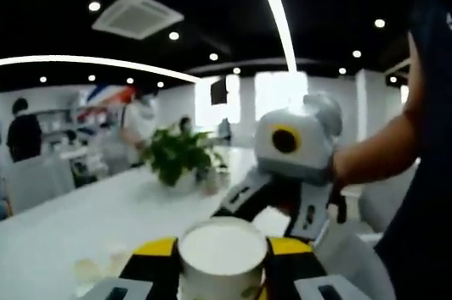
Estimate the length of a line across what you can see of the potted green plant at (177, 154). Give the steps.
True span ≈ 30.1 cm
Edge pixels: (152, 170), (207, 138)
Apparent span = sqrt((207 - 152)^2 + (170 - 138)^2) = 64 px
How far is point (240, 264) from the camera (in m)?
0.080
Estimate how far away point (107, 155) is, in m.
2.394
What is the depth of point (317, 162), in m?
0.141
